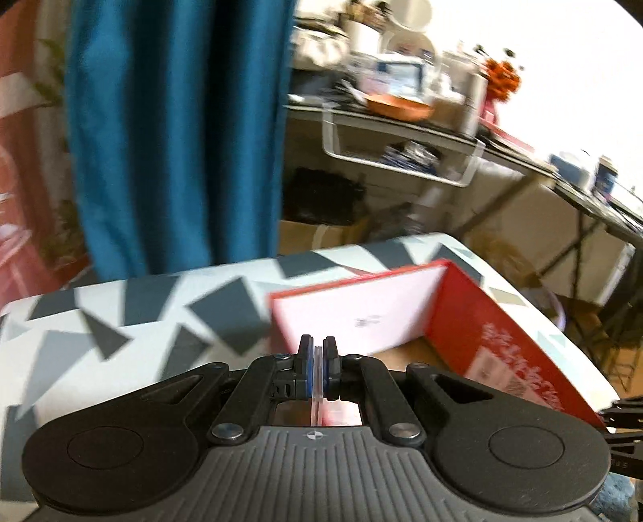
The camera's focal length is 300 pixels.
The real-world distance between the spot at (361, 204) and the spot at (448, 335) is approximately 82.9 centimetres.
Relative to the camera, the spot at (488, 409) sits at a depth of 6.1 centimetres.
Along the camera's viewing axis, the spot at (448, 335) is 35.1 centimetres out.
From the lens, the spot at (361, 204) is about 111.1 centimetres away.
